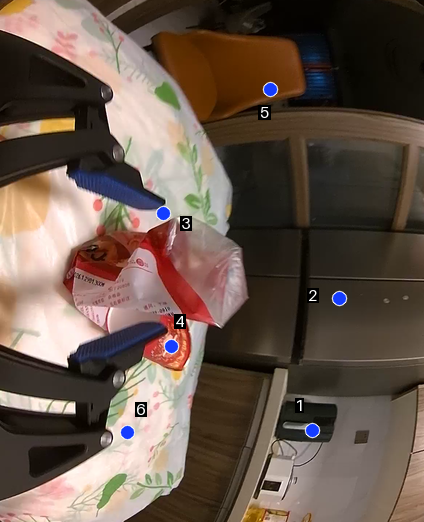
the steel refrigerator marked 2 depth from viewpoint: 755 millimeters
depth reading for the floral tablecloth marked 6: 201 millimeters
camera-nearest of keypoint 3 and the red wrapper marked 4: the red wrapper marked 4
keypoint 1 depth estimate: 757 millimeters
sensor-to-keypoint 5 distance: 817 millimeters
